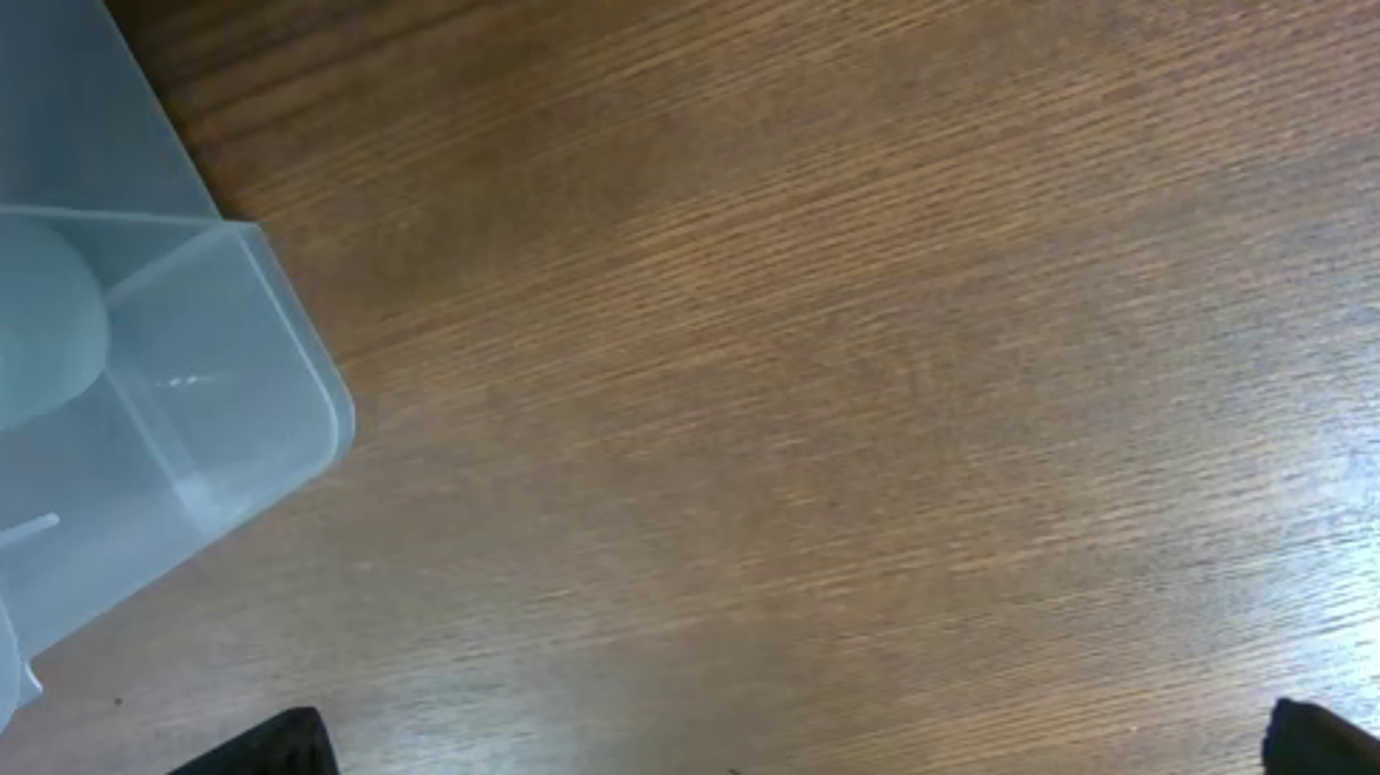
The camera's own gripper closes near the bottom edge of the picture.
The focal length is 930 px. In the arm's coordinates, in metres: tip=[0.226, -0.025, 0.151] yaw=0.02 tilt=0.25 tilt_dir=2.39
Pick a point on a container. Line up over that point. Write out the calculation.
Container: at (109, 520)
Going straight down, the gripper lands at: (889, 405)
Gap right in the picture ≈ -0.259 m
Gap up in the picture ≈ -0.053 m
Picture right, in the arm's axes = (cos(yaw), sin(yaw)) = (cos(0.02), sin(0.02)) = (1.000, 0.020)
Picture up, in the arm's axes = (-sin(yaw), cos(yaw)) = (-0.020, 1.000)
Move = gap right × picture right + gap up × picture up = -0.259 × (1.000, 0.020) + (-0.053) × (-0.020, 1.000) = (-0.258, -0.058) m
New position = tip + move = (0.226, -0.025) + (-0.258, -0.058) = (-0.032, -0.083) m
Length of the move = √((-0.258)² + (-0.058)²) = 0.264 m
Lined up already (within 0.02 m)? 0.264 ≥ 0.02, so no
